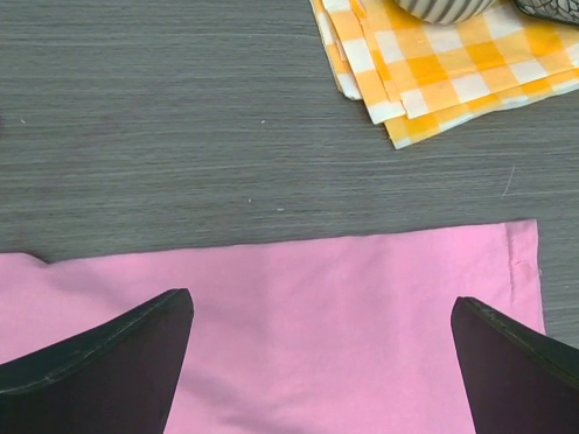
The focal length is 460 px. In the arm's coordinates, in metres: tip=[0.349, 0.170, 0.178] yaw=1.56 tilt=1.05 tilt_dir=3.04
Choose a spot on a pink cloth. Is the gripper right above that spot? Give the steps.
Pink cloth: at (319, 420)
Spot straight below the gripper: (287, 321)
Offset right in the picture ~ 0.022 m
Offset up in the picture ~ -0.065 m
Picture right, in the arm's axes = (cos(yaw), sin(yaw)) = (cos(1.56), sin(1.56)) = (0.011, 1.000)
Picture up, in the arm's axes = (-sin(yaw), cos(yaw)) = (-1.000, 0.011)
Move = offset right * picture right + offset up * picture up = 0.022 * (0.011, 1.000) + (-0.065) * (-1.000, 0.011) = (0.065, 0.021) m
New position = tip + move = (0.349, 0.170) + (0.065, 0.021) = (0.414, 0.191) m
Length of the move = sqrt(0.065**2 + 0.021**2) = 0.068 m
Lined up (within 0.02 m)? 0.068 >= 0.02, so no
